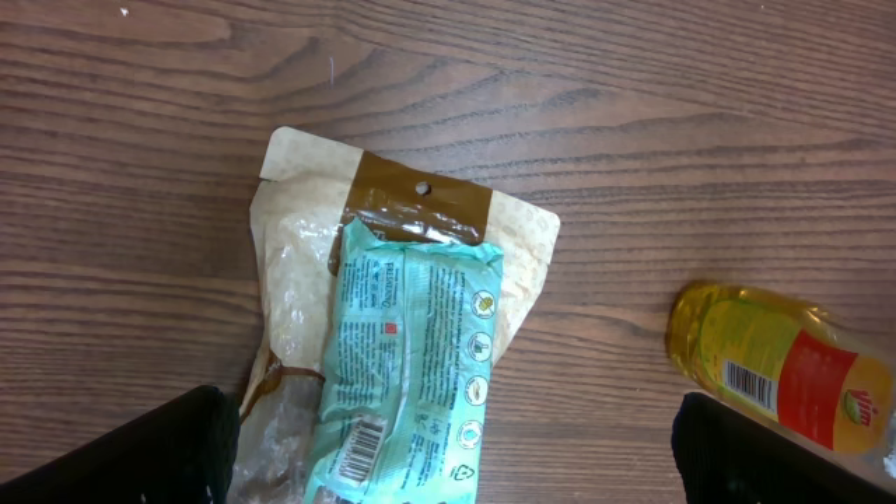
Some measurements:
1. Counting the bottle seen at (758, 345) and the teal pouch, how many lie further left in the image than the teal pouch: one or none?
None.
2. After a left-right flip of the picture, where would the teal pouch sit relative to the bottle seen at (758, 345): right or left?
Right.
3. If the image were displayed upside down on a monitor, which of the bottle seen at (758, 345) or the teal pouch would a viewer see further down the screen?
The bottle.
